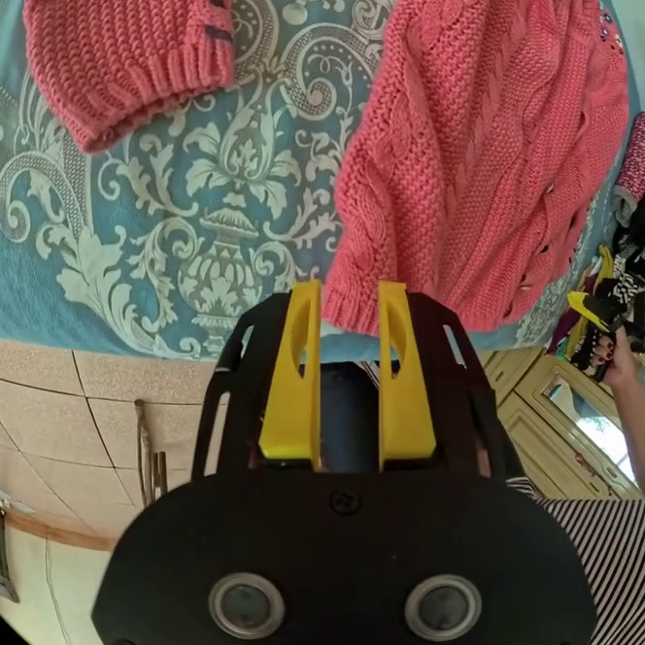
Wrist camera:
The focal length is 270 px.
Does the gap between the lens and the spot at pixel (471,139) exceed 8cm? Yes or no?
yes
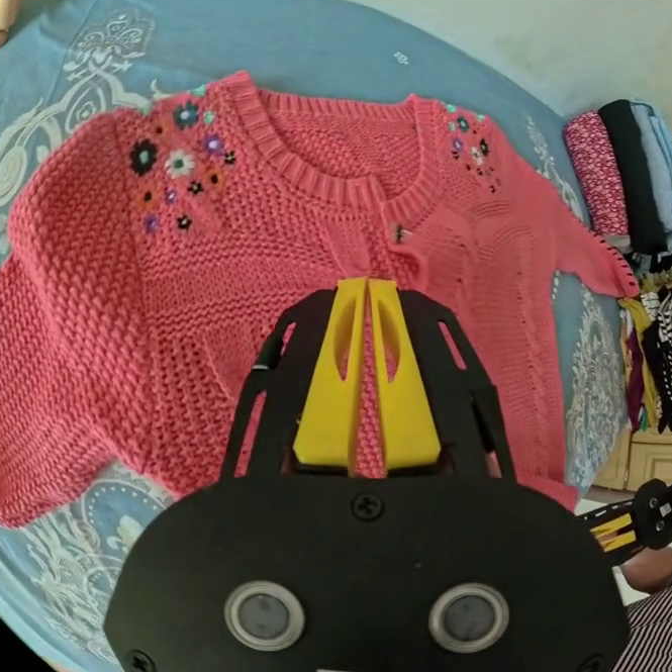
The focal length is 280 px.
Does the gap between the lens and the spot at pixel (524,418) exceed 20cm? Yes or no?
yes
